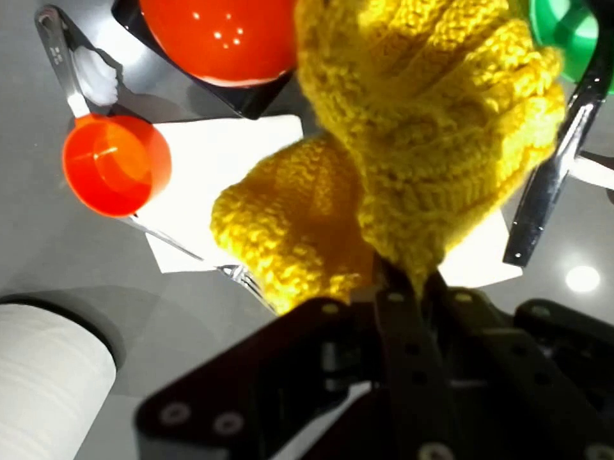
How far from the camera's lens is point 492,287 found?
0.42 meters

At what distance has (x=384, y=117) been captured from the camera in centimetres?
15.3

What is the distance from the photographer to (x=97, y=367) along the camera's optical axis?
52.1cm

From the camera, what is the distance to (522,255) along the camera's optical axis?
288 millimetres

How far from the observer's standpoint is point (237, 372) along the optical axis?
0.314ft

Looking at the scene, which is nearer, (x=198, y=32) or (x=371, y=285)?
(x=371, y=285)

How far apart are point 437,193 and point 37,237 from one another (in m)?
0.44

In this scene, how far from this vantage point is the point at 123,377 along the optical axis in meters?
0.59

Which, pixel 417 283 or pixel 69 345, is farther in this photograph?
pixel 69 345

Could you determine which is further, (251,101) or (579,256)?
(579,256)

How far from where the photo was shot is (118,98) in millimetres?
366

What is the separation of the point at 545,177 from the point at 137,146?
29.5 centimetres

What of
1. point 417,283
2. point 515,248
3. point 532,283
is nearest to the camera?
point 417,283

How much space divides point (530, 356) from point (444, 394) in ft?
0.08

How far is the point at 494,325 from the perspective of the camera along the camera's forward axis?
112 millimetres

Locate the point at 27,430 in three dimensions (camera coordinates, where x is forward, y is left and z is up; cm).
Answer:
(43.2, 25.2, -18.1)

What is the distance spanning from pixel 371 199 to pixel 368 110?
31mm

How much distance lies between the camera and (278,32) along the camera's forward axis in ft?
0.71

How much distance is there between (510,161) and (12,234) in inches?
18.72

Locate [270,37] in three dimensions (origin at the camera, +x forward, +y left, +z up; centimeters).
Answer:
(21.6, 1.6, 8.9)

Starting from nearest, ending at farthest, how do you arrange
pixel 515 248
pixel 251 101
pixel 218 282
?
pixel 251 101
pixel 515 248
pixel 218 282

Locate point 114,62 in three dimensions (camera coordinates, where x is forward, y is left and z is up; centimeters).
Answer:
(34.9, 14.1, 12.3)

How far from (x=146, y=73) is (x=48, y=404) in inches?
12.99
